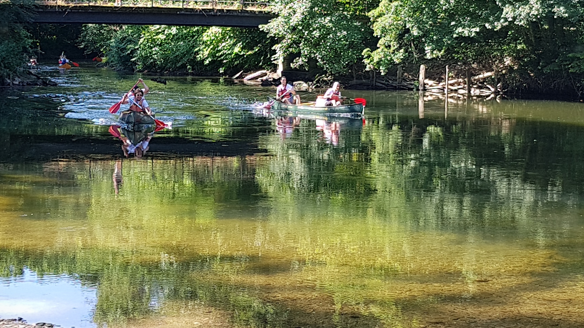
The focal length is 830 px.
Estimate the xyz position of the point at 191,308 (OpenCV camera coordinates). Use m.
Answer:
(-0.99, 1.43, 8.35)

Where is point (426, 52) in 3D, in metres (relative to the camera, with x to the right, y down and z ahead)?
(6.41, -5.35, 39.03)

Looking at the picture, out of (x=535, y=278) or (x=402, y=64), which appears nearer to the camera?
(x=535, y=278)

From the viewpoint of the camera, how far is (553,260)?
33.9 feet

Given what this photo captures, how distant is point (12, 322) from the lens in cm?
771

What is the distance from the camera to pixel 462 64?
41406 millimetres

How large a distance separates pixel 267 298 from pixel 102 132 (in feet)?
52.6

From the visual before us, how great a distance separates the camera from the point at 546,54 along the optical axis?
38.0m

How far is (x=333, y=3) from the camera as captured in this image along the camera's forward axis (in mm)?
40518

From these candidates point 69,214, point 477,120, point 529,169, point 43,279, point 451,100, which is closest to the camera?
point 43,279

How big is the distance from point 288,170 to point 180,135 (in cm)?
645

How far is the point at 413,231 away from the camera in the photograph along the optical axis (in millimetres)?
11948

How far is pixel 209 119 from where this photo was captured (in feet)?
91.8

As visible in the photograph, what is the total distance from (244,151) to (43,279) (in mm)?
11120

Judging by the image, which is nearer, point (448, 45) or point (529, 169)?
point (529, 169)

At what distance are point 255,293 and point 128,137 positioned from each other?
1408 cm

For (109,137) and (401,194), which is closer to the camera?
(401,194)

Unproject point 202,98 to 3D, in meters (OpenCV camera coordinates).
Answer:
(-3.92, -2.91, 36.84)

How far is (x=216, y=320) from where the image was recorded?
798 centimetres

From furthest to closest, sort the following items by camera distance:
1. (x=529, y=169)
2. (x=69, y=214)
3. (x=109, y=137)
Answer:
(x=109, y=137), (x=529, y=169), (x=69, y=214)

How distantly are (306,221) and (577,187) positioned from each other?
6.12 meters

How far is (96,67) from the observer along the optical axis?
64834 millimetres

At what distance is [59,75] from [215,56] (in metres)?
9.83
